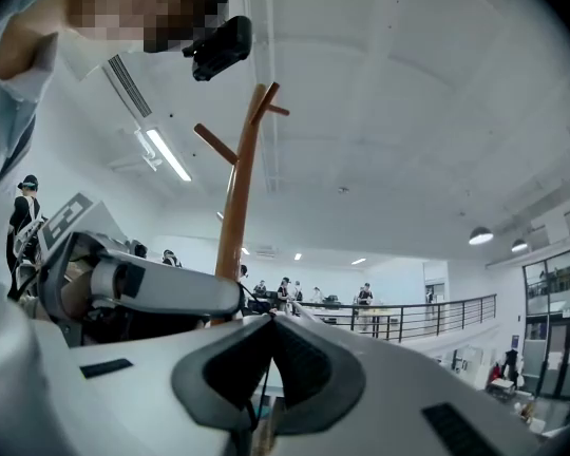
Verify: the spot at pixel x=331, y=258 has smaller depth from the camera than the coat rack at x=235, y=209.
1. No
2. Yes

1

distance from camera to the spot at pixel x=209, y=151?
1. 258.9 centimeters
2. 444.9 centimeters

1

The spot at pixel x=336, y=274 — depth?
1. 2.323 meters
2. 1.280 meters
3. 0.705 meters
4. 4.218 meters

4

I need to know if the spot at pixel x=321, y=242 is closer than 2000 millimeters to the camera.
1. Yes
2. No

2

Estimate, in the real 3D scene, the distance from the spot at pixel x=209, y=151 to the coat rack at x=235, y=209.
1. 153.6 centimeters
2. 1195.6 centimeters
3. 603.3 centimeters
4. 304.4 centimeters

4

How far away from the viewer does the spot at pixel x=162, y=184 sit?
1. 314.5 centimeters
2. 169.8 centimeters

1

